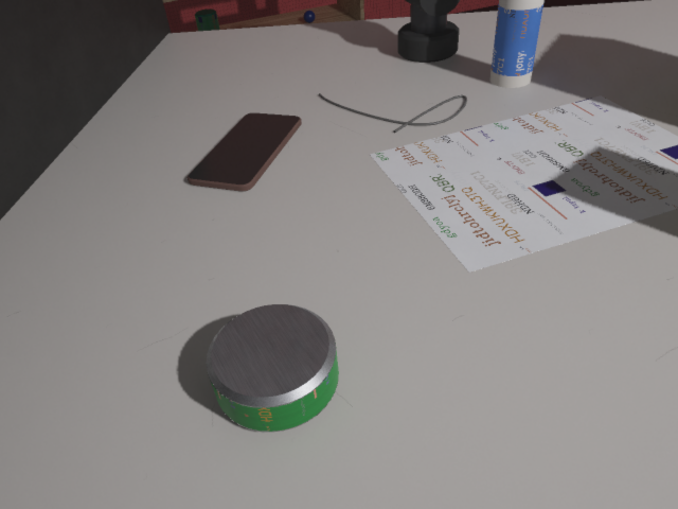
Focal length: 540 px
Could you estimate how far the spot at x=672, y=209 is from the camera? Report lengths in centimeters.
48.4 centimetres
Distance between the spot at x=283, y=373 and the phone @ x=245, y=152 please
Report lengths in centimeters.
33.8 centimetres
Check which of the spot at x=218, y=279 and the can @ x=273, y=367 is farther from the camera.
the spot at x=218, y=279
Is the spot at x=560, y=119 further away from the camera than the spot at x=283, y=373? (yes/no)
yes
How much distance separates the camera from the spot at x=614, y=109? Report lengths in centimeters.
62.9 centimetres
